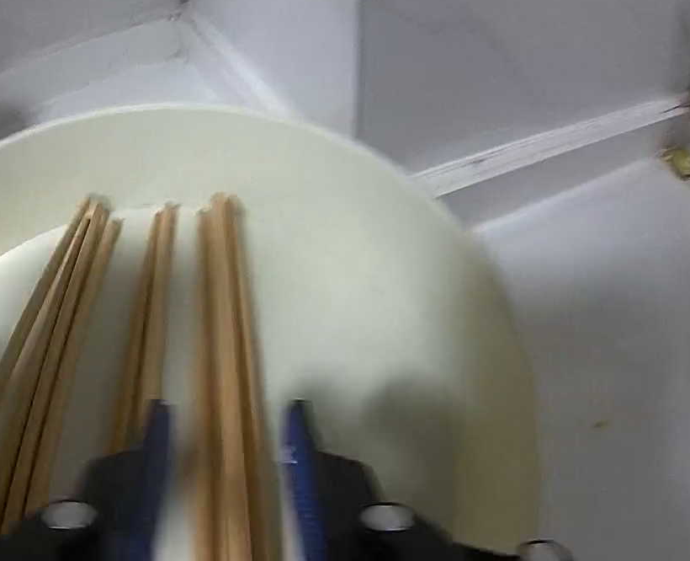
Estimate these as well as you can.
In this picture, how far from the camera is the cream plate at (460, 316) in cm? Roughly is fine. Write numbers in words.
eighteen centimetres
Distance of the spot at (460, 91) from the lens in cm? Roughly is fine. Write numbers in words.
twenty-two centimetres
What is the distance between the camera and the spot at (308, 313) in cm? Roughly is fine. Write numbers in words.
twenty-one centimetres
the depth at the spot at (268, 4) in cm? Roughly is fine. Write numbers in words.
twenty-three centimetres
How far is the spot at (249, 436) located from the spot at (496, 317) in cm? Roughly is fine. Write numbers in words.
nine centimetres
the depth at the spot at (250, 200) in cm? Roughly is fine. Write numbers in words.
twenty-three centimetres
